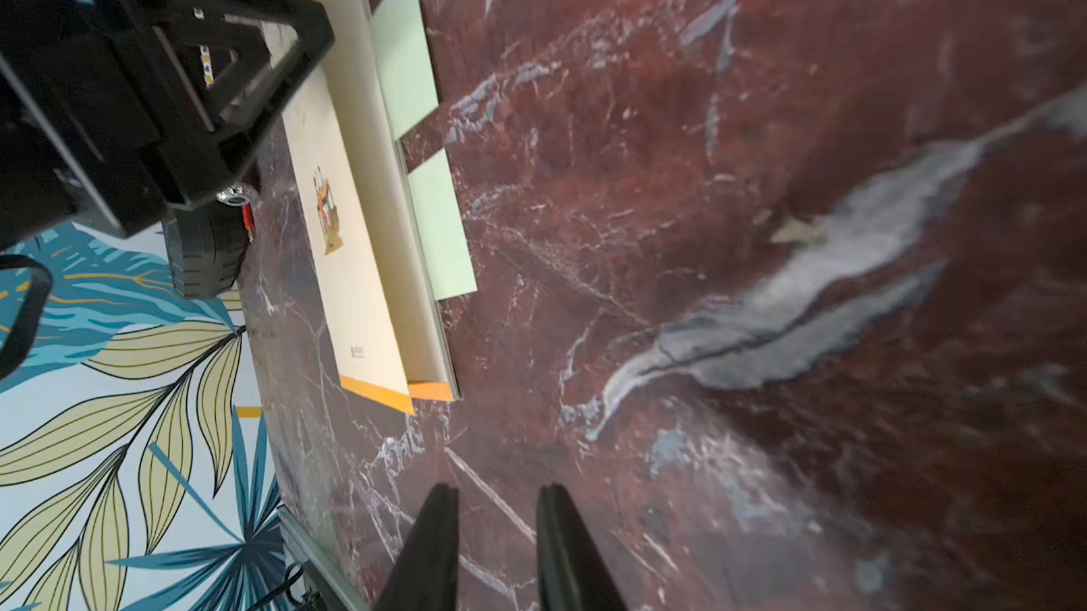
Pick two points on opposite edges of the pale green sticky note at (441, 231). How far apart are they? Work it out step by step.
Actual span ≈ 5.1 cm
Edge pixels: (425, 162), (456, 295)
Span in pixels = √((456 - 425)² + (295 - 162)²) = 137 px
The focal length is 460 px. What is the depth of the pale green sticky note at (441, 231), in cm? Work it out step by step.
Distance = focal length · actual span / span in pixels = 460 · 5.1 / 137 = 17.1 cm
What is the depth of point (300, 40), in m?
0.174
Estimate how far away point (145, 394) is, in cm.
65.8
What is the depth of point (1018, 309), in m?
0.062
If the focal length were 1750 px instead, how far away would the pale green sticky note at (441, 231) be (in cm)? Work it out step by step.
Distance = focal length · actual span / span in pixels = 1750 · 5.1 / 137 = 65.1 cm
